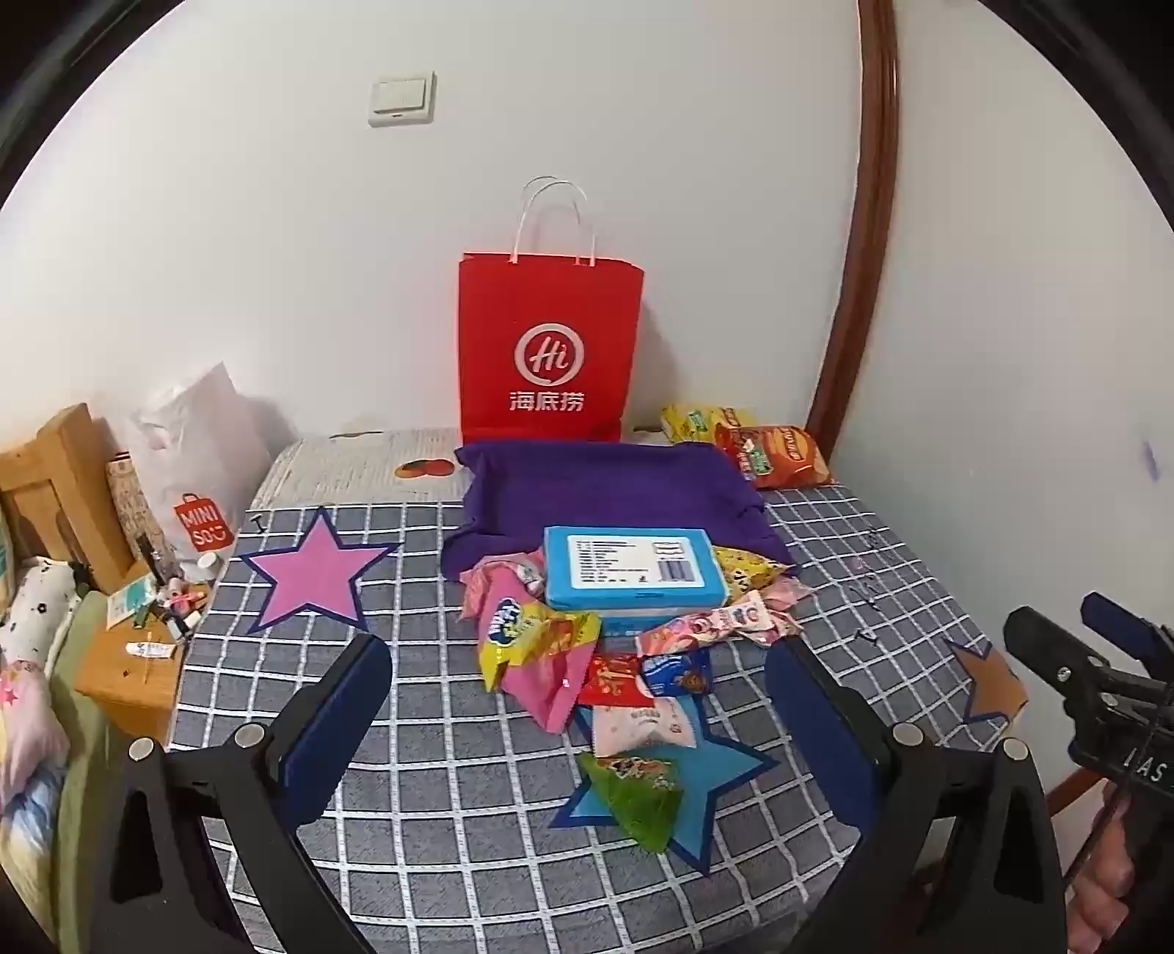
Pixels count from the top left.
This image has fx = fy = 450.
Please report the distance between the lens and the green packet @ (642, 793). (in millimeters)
230 millimeters.

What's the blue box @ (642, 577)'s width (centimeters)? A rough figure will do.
10 centimeters.

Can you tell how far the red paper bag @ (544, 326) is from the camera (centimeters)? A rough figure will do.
52 centimeters.

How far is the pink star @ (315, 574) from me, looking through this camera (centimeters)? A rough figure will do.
41 centimeters.

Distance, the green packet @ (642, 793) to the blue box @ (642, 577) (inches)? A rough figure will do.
7 inches.

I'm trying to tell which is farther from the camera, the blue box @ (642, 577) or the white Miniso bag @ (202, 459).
The white Miniso bag.

